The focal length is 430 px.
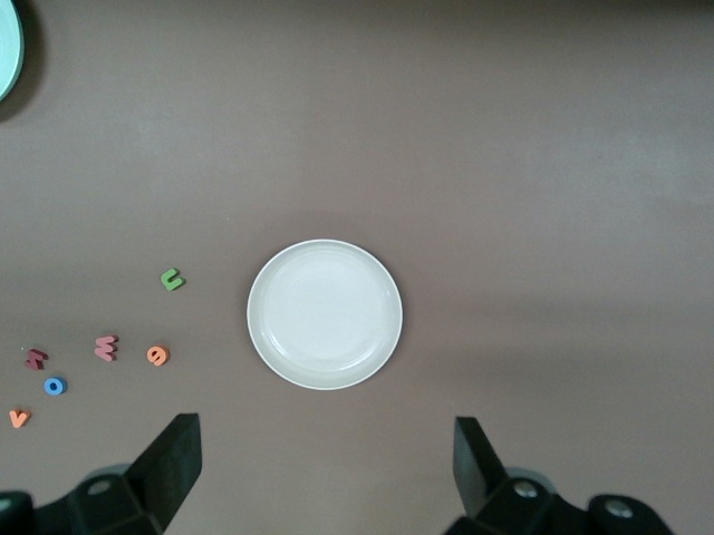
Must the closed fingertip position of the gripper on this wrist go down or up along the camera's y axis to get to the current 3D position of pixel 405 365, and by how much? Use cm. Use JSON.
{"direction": "down", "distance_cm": 7.0}

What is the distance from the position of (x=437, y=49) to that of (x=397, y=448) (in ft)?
1.73

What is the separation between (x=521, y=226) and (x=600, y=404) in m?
0.27

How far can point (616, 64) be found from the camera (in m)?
0.52

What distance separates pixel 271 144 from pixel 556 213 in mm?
373

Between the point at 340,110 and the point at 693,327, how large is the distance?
0.54 meters

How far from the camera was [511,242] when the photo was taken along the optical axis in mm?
558

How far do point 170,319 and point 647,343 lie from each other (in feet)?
2.11

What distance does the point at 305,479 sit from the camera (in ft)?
2.01

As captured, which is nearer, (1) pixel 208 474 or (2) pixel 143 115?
(2) pixel 143 115

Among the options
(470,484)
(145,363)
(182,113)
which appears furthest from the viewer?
(145,363)

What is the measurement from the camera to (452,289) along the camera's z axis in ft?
1.86

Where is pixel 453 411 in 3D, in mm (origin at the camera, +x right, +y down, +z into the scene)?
(129, 196, 592)

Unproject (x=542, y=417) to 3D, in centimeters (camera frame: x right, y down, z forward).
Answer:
(25.2, 20.4, 59.1)

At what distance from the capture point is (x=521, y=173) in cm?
54.5

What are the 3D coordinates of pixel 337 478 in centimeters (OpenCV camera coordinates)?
(-3.2, 29.8, 61.1)

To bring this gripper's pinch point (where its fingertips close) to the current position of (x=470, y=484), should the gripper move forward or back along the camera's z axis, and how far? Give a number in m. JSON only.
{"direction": "back", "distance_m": 0.036}

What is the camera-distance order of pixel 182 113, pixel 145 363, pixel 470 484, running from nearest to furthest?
1. pixel 470 484
2. pixel 182 113
3. pixel 145 363

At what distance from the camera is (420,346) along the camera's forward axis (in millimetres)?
579

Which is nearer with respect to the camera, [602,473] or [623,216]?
[623,216]

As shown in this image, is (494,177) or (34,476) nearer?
(494,177)

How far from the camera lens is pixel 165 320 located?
1.904ft

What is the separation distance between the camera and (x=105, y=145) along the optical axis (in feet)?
1.79

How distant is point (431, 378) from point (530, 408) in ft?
0.47

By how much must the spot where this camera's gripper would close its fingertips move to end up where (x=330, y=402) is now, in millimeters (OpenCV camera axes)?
(-29, 124, 430)

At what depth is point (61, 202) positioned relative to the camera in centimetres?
55.9

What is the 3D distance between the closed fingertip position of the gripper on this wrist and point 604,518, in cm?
9.5
